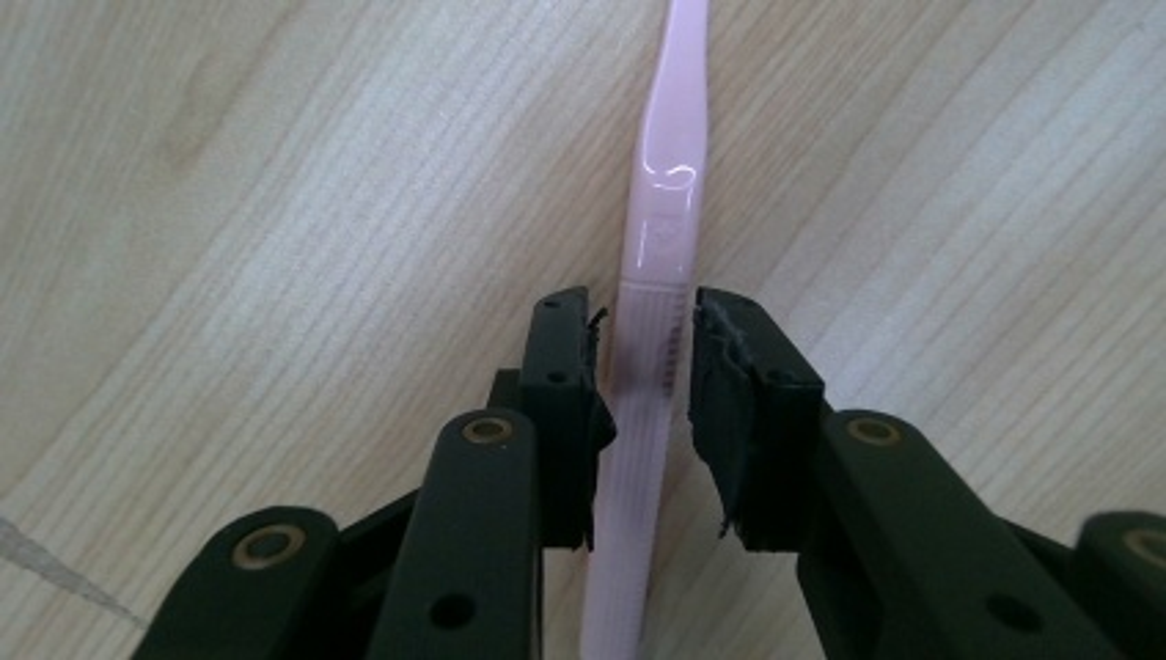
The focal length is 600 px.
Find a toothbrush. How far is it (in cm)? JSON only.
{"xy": [675, 130], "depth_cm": 10.2}
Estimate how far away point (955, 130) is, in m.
0.11
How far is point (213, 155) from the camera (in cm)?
10.4
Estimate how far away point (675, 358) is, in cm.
9.6
